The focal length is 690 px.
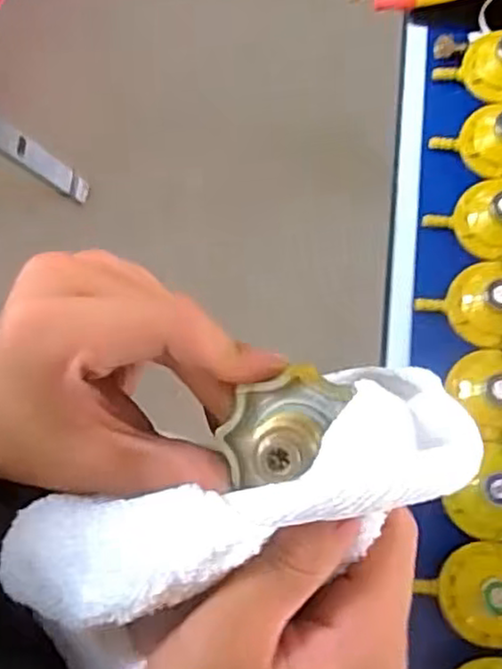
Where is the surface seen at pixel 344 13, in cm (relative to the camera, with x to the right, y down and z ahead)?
(27.5, -96.0, 207.5)

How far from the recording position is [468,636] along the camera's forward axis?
0.590m

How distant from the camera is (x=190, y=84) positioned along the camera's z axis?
7.652 feet

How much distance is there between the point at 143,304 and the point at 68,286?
0.025 metres

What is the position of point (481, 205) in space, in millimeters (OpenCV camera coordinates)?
(225, -128, 690)

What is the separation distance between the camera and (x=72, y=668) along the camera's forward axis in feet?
1.231

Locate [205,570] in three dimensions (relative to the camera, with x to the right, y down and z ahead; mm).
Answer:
(-13, 65, 193)

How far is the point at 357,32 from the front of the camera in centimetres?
202.7

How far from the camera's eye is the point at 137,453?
227mm

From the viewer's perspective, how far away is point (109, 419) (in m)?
0.223

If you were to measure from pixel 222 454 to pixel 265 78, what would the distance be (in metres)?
2.177

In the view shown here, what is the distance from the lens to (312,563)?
0.198 m

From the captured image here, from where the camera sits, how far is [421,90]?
0.774 m

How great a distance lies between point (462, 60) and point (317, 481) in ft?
2.211

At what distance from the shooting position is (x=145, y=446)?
0.743 ft
